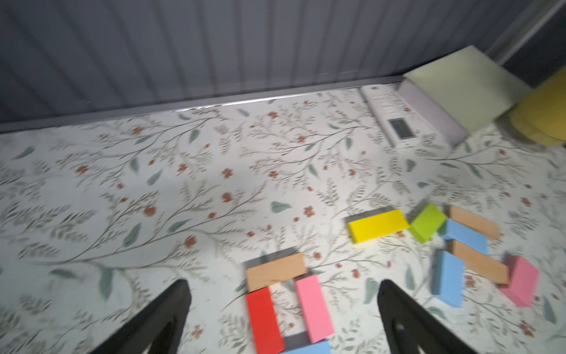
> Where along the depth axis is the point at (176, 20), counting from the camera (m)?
That's 0.303 metres.
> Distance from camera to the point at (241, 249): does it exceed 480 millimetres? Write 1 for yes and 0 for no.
0
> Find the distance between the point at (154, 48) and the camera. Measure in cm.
About 32.4 centimetres.
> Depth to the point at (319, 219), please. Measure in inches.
Approximately 11.9 inches.
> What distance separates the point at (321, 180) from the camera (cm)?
It's 33.3 centimetres away.
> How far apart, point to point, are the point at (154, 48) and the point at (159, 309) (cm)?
Approximately 38.4 centimetres.
